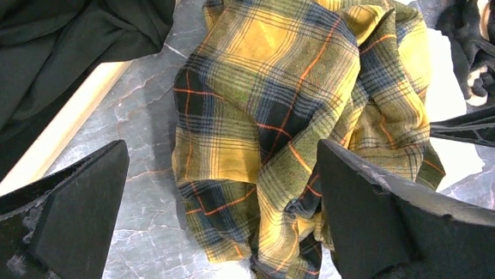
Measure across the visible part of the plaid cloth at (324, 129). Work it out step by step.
Actual size ≈ 20.9 cm
Opposite edges: (175, 148), (426, 117)
Size in the image = √((426 - 175)² + (148 - 117)²) = 253 px
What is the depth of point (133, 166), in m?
0.350
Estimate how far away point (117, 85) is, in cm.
36.0
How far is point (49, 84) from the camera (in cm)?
28.2
